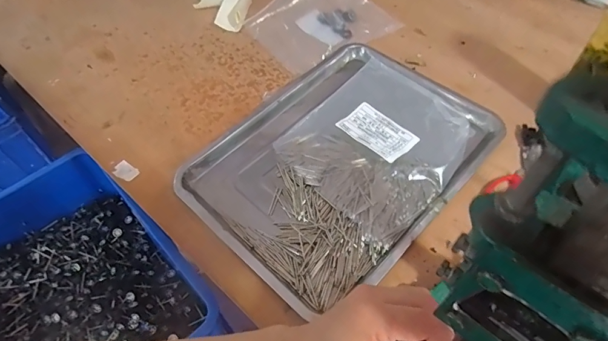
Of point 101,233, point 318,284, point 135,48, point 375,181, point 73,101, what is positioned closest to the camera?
point 318,284

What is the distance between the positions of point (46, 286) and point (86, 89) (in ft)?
1.339

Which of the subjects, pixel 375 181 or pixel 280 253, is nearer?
pixel 280 253

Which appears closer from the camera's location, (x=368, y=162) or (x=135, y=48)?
(x=368, y=162)

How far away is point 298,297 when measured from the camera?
0.406 meters

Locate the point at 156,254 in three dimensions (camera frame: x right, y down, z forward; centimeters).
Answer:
(-31.3, 17.8, 81.2)

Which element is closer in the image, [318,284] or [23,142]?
[318,284]

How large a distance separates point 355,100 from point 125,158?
0.343m

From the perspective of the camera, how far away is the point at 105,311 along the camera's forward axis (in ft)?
2.216

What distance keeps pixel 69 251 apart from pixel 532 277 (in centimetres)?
85.5

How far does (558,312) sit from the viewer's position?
0.144 m

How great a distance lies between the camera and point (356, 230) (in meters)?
0.449

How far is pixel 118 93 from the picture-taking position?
62.3 centimetres

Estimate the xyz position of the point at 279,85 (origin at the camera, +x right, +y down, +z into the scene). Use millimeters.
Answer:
(-40, -140, 628)

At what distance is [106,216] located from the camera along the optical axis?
2.837 feet

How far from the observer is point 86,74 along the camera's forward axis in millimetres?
675

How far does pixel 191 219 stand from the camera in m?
0.485

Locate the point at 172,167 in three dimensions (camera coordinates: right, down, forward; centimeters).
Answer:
(-17.9, -0.5, 52.2)

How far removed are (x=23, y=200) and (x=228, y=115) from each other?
0.505 meters

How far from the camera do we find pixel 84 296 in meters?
0.705

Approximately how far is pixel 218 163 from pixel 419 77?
1.148 feet

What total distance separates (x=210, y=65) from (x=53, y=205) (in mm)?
476

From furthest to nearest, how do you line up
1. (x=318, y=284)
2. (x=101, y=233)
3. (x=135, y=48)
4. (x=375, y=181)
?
(x=101, y=233) → (x=135, y=48) → (x=375, y=181) → (x=318, y=284)
